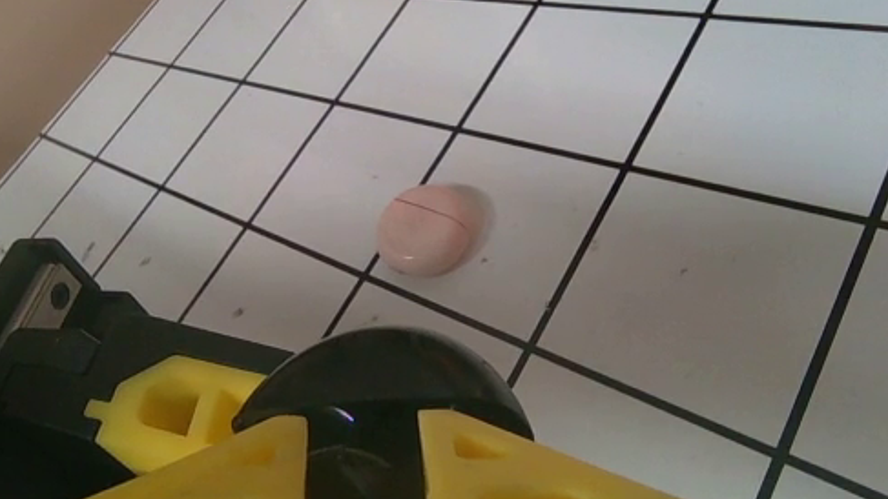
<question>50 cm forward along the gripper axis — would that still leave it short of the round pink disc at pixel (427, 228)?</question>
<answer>no</answer>
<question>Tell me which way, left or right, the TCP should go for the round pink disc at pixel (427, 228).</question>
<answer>right</answer>
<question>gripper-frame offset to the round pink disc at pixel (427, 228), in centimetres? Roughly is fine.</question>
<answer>4 cm to the right, 10 cm down, 24 cm forward</answer>
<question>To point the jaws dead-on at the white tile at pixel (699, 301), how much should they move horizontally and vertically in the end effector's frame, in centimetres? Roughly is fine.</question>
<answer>14 cm to the right, 10 cm down</answer>
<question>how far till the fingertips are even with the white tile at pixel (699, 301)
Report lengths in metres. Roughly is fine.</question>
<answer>0.17 m</answer>
